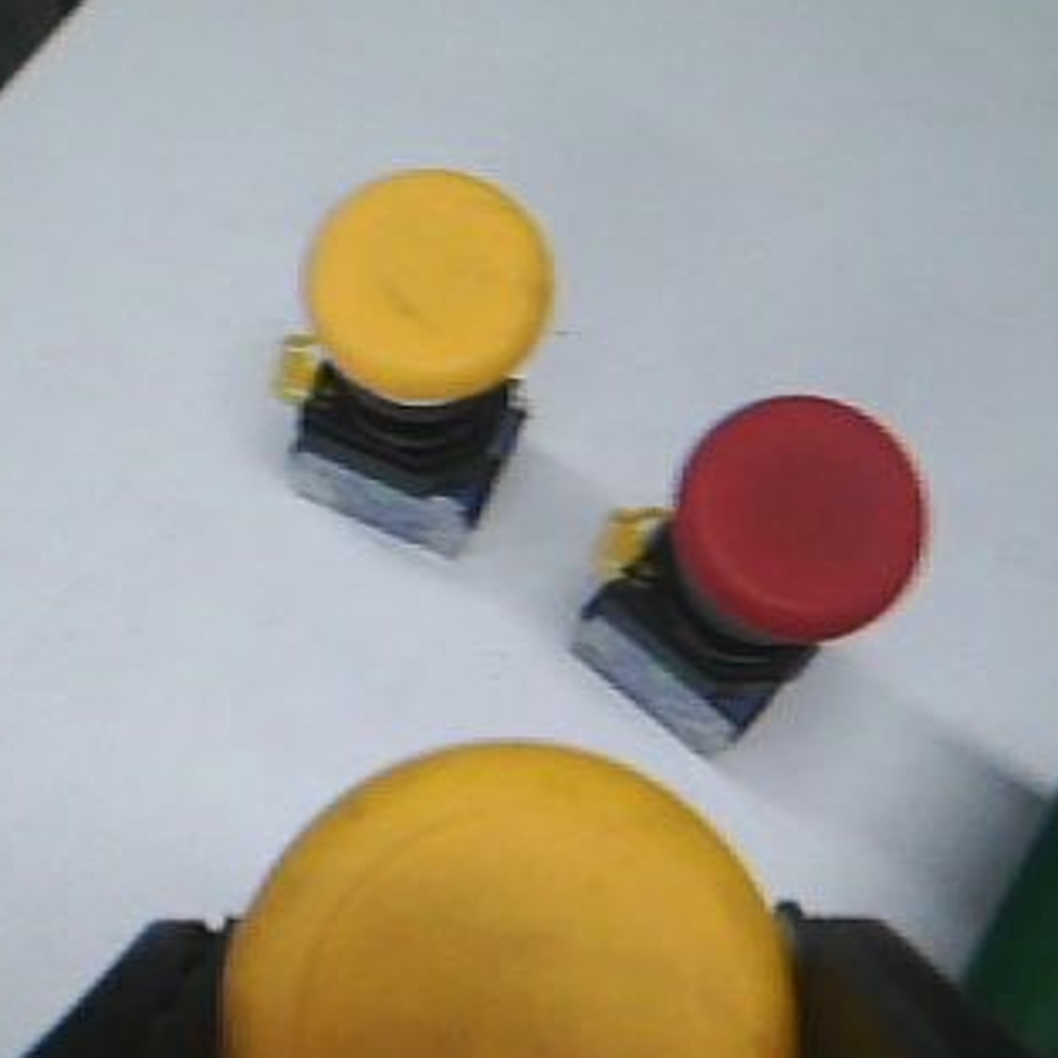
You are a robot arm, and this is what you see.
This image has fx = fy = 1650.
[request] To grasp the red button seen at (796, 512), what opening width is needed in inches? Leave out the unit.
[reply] 1.5
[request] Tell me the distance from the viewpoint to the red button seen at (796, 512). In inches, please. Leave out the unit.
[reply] 9.6
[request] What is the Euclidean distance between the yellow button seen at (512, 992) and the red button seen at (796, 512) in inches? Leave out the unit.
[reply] 5.8
